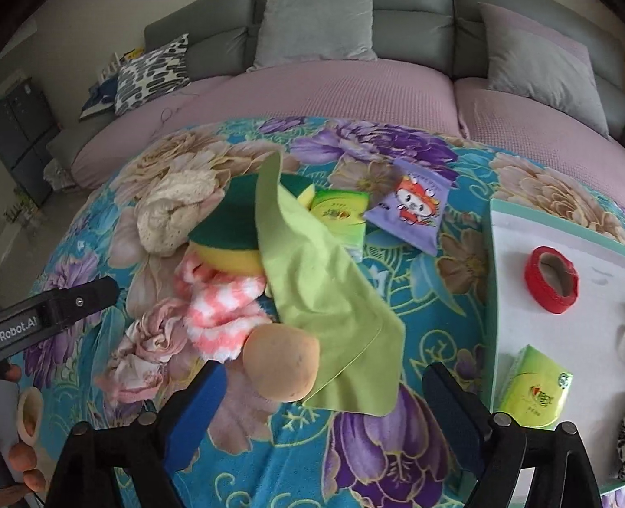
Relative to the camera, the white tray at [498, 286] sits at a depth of 14 cm.
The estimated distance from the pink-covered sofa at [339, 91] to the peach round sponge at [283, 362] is 50 cm.
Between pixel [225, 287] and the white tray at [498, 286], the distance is 18 cm.
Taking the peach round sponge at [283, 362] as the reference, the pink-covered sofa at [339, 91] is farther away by 31 cm.
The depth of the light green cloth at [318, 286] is 18 cm.
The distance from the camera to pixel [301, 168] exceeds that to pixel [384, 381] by 15 cm.
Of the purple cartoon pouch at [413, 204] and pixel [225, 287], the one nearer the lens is pixel [225, 287].
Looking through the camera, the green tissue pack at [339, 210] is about 21 cm away.
